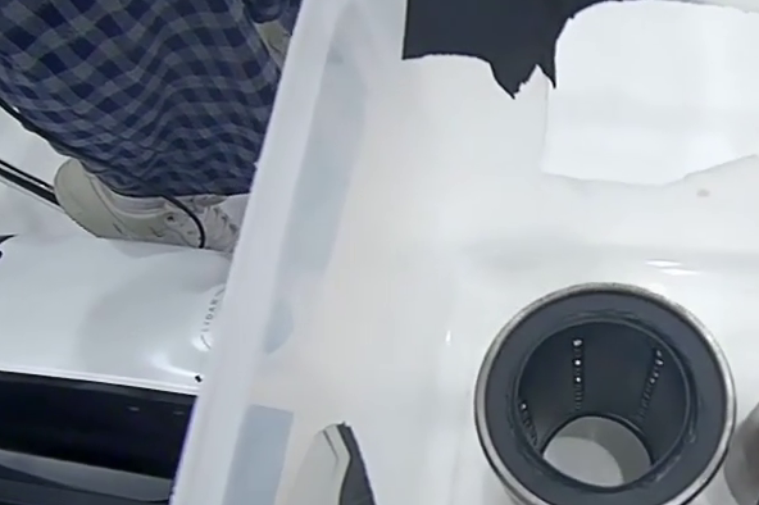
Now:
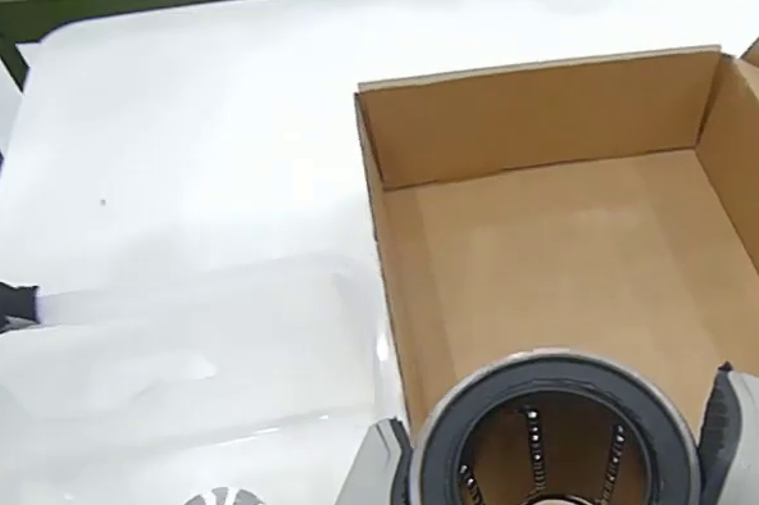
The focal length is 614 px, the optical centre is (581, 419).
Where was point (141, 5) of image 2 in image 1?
out of view
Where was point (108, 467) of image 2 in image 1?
[574, 265]
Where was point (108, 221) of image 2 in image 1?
out of view
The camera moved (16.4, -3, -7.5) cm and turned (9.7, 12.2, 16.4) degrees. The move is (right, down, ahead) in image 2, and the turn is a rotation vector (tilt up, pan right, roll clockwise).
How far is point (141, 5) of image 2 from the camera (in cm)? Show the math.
Same point in image 1: out of view, so can't triangulate
Depth: about 66.7 cm
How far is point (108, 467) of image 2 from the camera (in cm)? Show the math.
Same point in image 1: (574, 265)
Lens distortion: too large to triangulate
Depth: about 27.7 cm
